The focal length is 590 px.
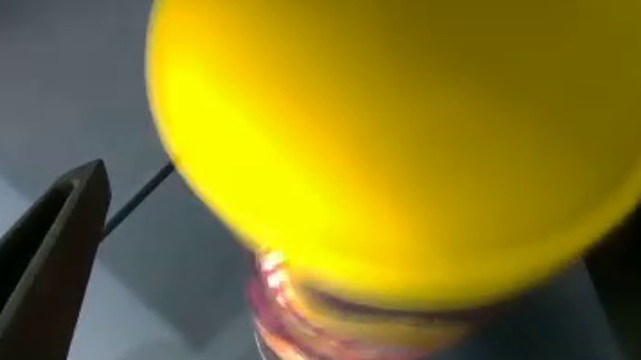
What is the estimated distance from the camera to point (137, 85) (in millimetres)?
330

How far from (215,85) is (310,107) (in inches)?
0.51

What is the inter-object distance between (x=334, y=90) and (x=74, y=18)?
32.3 cm

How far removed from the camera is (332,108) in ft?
0.248

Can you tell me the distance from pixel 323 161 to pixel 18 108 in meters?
0.297

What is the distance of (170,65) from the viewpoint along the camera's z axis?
0.258 ft

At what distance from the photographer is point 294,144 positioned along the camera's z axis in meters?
0.076

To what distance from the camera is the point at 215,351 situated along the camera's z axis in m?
0.262

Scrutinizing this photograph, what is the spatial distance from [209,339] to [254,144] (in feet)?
0.681

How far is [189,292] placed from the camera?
27.5cm

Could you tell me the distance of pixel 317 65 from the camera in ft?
0.250

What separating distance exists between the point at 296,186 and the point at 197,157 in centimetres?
1.4

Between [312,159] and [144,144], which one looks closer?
[312,159]

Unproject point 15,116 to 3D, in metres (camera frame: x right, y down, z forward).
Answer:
(-0.165, -0.034, 0.316)

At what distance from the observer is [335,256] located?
0.247 ft

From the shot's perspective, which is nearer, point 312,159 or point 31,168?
point 312,159

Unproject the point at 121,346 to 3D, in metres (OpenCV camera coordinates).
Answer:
(-0.089, 0.076, 0.261)

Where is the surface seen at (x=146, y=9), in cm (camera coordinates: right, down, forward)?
(-10.4, -10.2, 35.6)

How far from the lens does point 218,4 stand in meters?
0.079

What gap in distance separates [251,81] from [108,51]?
293 millimetres
